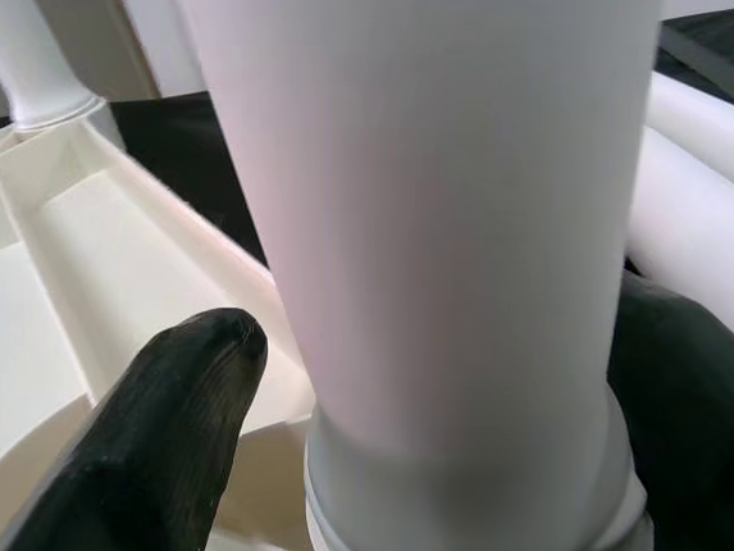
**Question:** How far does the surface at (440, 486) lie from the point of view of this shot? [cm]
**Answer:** The z-distance from the camera to the surface at (440, 486) is 6.4 cm.

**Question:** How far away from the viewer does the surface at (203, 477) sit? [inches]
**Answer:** Relative to the camera, the surface at (203, 477) sits at a depth of 2.7 in.

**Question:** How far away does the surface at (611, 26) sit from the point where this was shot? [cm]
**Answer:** The surface at (611, 26) sits 4.4 cm from the camera.

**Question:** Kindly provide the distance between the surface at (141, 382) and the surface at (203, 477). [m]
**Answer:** The actual distance between the surface at (141, 382) and the surface at (203, 477) is close to 0.015 m.

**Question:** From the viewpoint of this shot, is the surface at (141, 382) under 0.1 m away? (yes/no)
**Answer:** Yes.

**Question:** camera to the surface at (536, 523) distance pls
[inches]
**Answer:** The distance from the camera to the surface at (536, 523) is 2.5 in.

